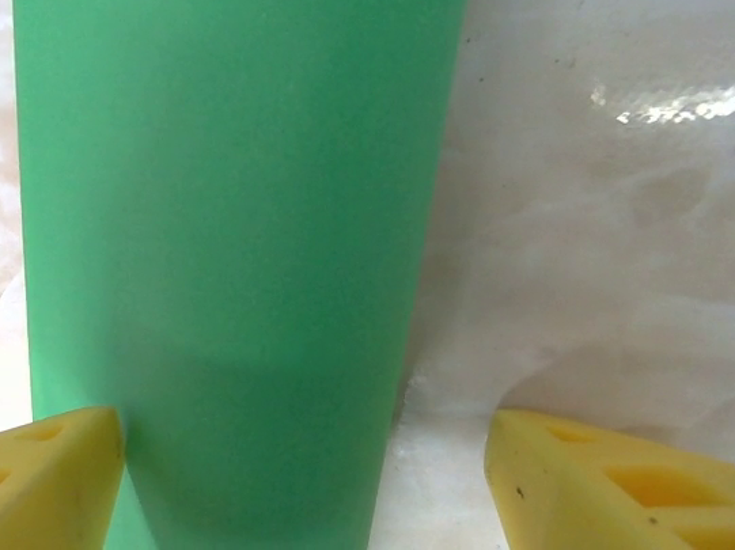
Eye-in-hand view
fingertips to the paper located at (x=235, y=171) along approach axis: 0.7 cm
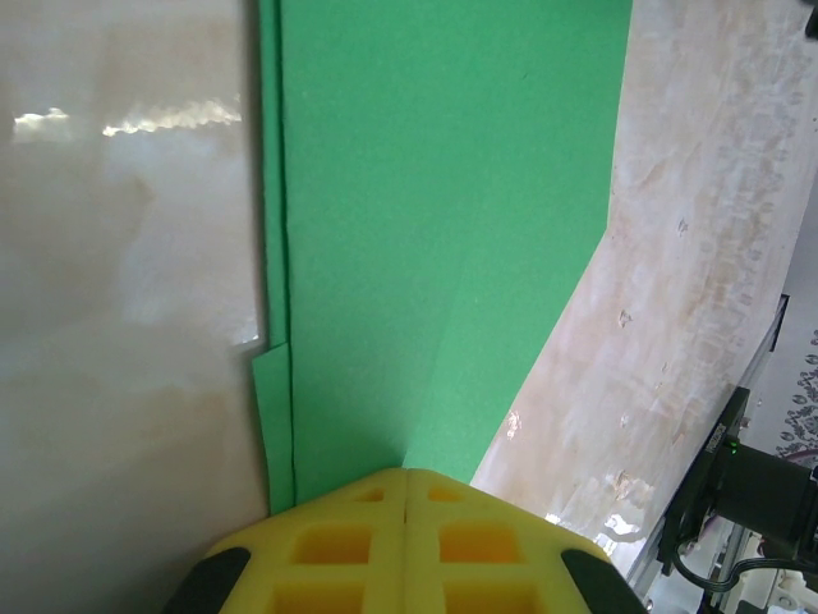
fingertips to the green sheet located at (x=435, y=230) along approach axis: 0.6 cm
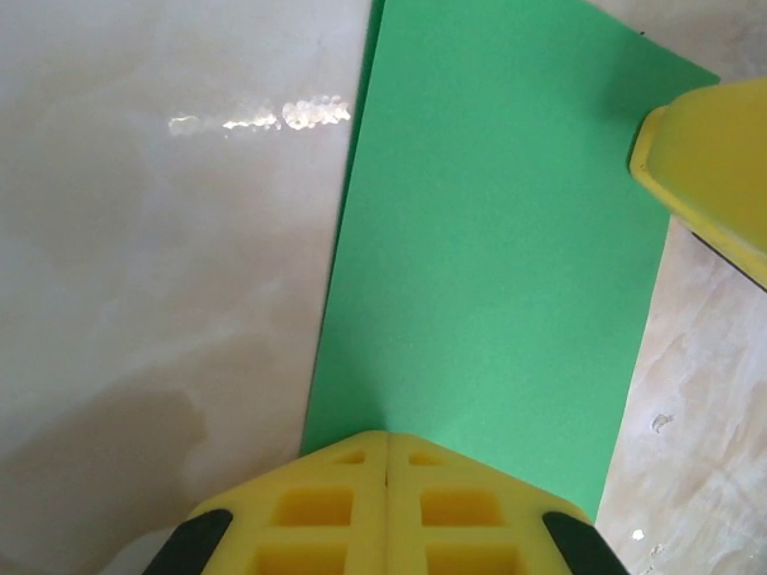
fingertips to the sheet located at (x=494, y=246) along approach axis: 1.8 cm
